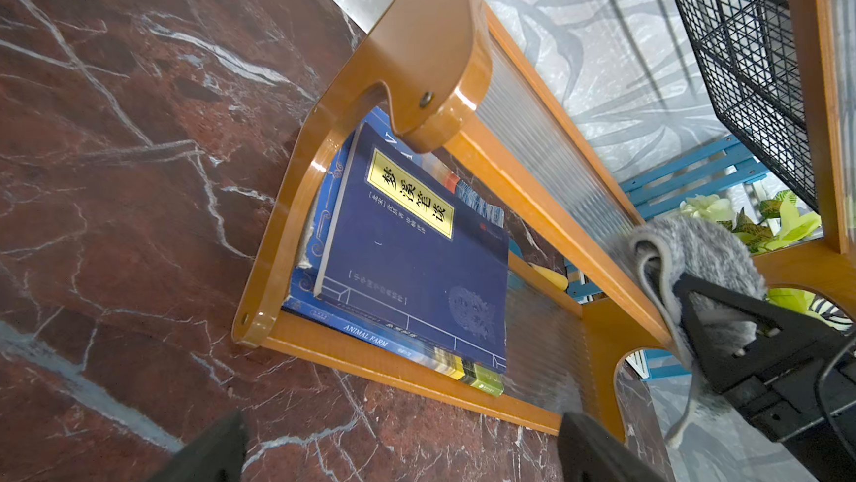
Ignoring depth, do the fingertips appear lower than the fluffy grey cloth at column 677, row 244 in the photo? Yes
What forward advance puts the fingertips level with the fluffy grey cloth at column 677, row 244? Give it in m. 0.168 m
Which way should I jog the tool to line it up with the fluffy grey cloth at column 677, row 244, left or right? Right
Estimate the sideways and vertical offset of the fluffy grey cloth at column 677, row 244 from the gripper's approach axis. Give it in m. Right 0.216 m and down 0.029 m
